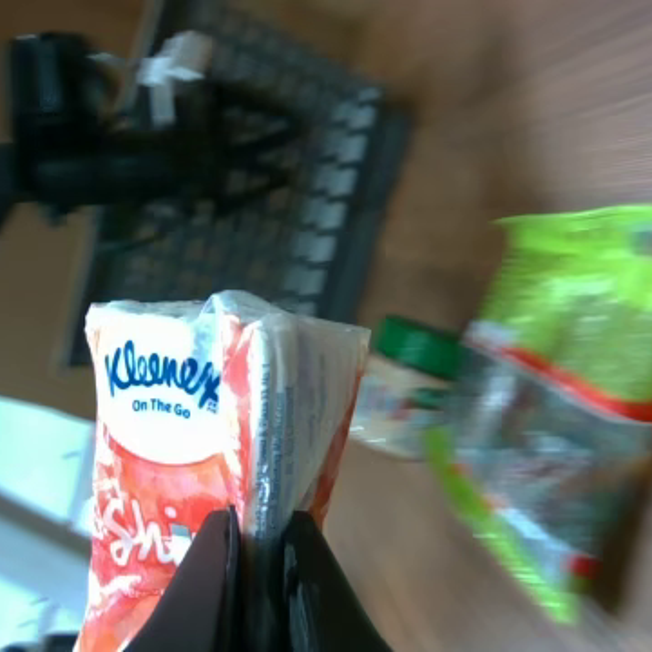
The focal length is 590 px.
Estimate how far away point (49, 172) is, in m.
0.43
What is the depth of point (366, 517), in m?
0.48
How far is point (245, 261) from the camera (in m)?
0.61
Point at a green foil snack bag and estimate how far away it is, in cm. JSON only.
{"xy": [542, 453], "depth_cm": 27.2}
